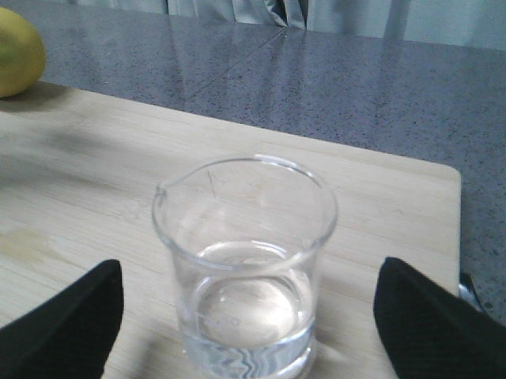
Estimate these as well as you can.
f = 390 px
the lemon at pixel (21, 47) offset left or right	Left: 6.4 inches
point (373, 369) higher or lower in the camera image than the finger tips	Lower
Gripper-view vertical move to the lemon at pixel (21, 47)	Up
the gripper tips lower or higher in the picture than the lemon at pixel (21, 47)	Lower
